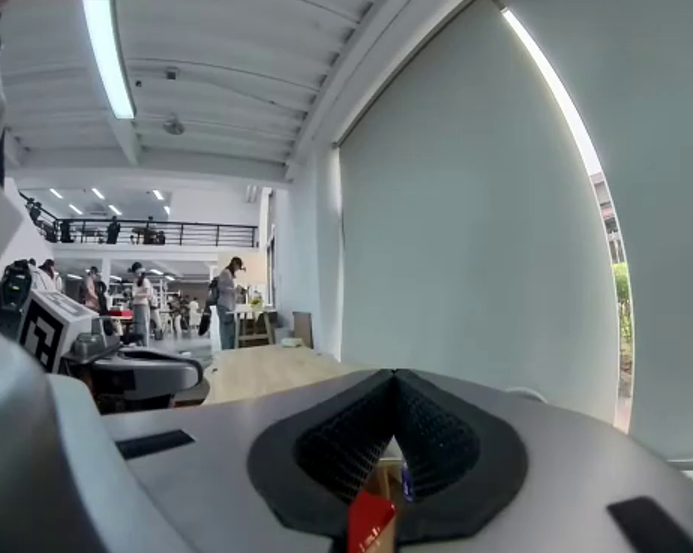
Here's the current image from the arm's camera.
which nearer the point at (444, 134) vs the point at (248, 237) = point at (444, 134)
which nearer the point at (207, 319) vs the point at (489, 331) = point at (489, 331)
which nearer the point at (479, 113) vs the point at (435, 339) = point at (479, 113)
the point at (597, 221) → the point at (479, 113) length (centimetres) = 65
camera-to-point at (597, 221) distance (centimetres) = 40
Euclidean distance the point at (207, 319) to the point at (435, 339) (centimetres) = 328
